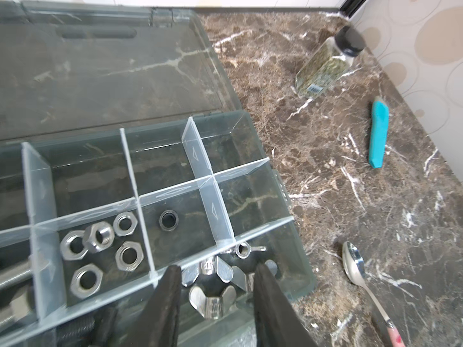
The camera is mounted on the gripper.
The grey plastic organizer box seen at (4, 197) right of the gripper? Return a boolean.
false
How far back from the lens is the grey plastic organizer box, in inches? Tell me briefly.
7.8 in or so.
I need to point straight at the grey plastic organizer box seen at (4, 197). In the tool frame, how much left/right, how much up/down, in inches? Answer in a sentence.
The gripper should go 7.7 in to the left and 1.3 in down.
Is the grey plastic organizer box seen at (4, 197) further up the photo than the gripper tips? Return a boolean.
True.
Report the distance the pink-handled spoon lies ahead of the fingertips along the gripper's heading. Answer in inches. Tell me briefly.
Around 5.1 in forward.
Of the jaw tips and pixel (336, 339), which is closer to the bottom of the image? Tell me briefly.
Pixel (336, 339) is nearer the bottom of the image than the jaw tips.
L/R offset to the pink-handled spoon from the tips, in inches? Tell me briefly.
7.0 in to the right.
